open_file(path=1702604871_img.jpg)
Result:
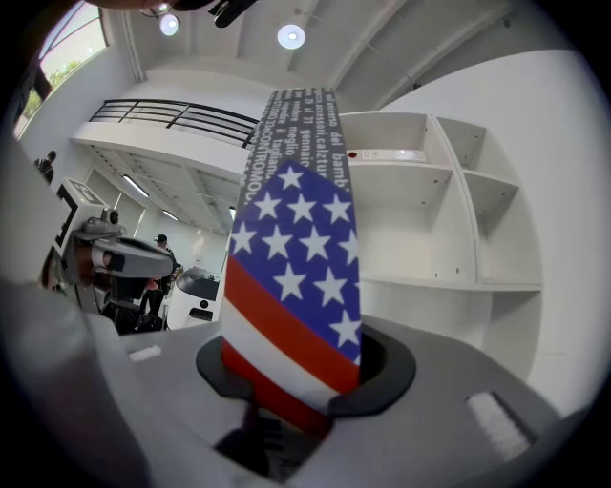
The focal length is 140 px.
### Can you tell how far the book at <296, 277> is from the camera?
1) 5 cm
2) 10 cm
1

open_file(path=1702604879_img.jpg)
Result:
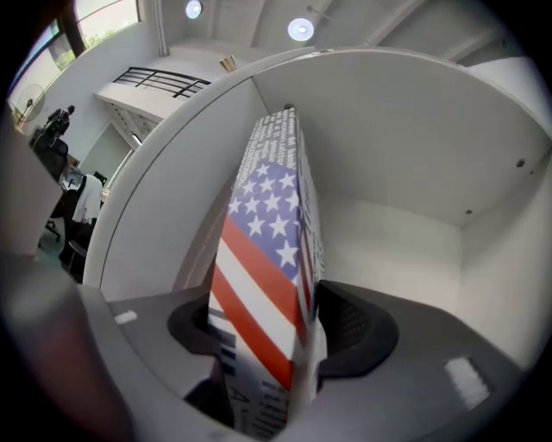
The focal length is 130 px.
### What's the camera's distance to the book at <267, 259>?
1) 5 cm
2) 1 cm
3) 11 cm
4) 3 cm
1

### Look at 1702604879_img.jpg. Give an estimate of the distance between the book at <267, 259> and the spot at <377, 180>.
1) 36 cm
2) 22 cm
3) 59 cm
2

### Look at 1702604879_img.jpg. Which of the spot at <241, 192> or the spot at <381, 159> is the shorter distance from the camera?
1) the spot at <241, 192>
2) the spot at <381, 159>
1

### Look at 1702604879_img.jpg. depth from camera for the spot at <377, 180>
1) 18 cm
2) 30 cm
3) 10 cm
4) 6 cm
1

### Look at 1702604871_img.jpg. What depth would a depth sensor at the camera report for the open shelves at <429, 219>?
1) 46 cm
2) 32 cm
1

